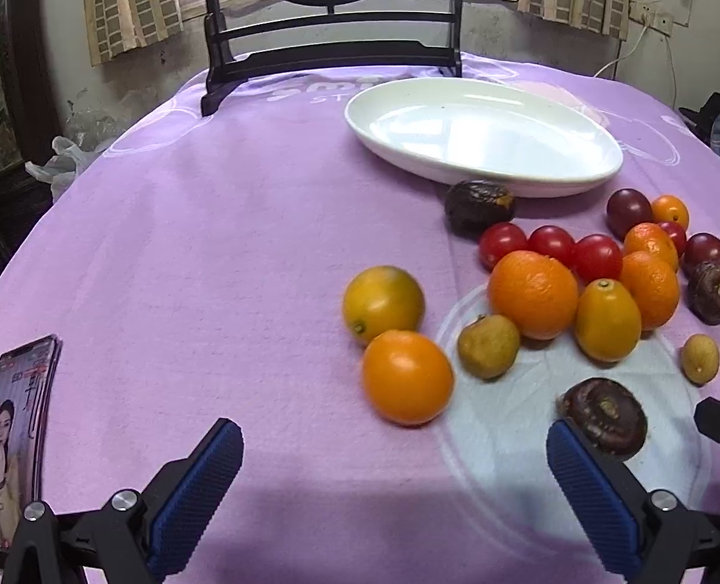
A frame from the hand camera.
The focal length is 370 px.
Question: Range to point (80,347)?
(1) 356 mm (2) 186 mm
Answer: (2)

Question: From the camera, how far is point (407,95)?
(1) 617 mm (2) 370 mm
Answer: (2)

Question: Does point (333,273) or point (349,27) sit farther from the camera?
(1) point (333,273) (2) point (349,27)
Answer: (2)

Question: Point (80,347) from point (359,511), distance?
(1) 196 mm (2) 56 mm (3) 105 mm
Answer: (1)

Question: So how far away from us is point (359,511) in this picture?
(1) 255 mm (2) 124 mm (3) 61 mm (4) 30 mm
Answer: (2)

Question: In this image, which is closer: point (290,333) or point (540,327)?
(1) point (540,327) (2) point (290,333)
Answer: (1)

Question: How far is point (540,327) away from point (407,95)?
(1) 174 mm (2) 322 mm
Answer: (2)

